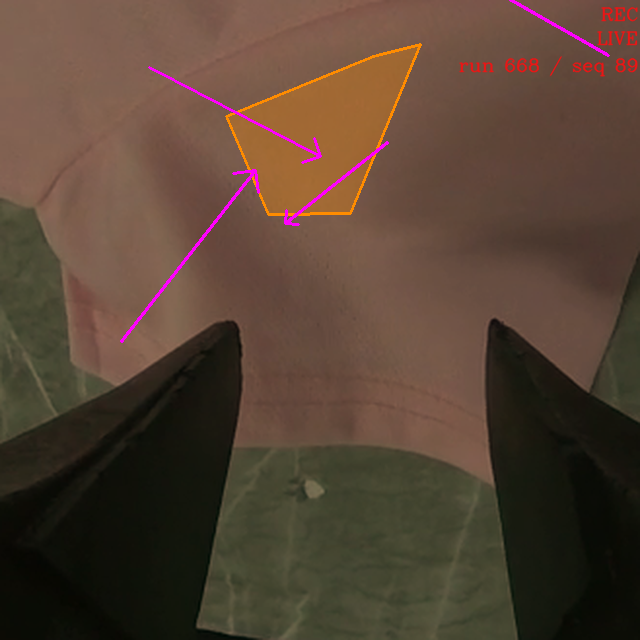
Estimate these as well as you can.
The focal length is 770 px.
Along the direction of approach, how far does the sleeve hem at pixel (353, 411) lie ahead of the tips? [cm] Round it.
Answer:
2 cm.
